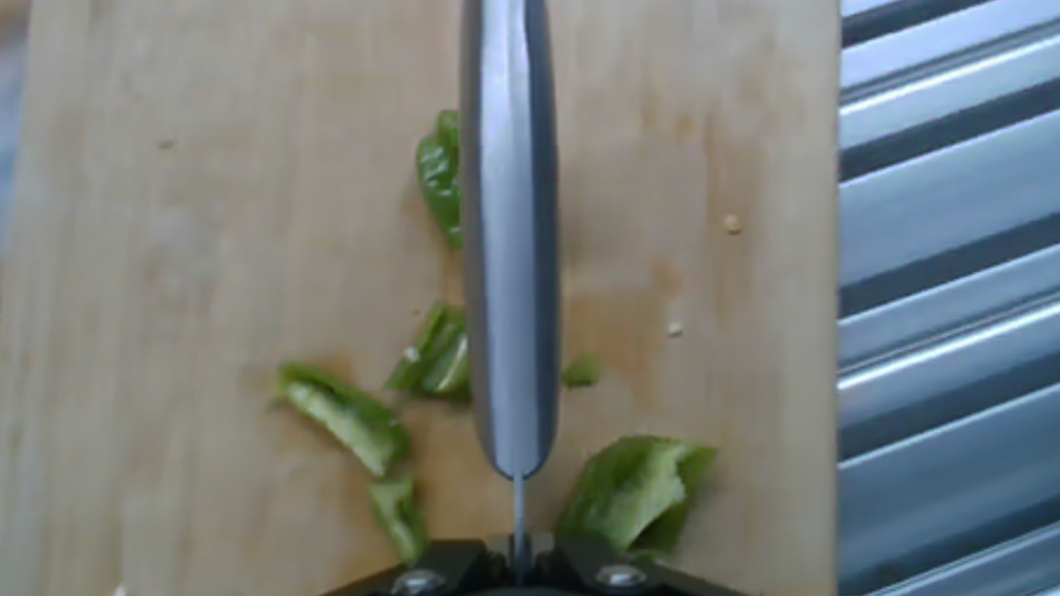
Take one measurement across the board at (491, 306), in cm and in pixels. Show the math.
Actual size: about 23.4 cm
Edge pixels: (6, 274), (834, 329)
Apparent size = sqrt((834 - 6)^2 + (329 - 274)^2) = 830 px
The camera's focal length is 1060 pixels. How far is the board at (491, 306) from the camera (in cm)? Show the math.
Depth = focal length * actual size / apparent size = 1060 * 23.4 / 830 = 29.9 cm
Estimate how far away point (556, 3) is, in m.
0.314
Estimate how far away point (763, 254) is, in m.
0.308
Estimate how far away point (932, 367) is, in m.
0.327
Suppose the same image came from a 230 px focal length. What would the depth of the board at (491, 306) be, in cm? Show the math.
Depth = focal length * actual size / apparent size = 230 * 23.4 / 830 = 6.5 cm
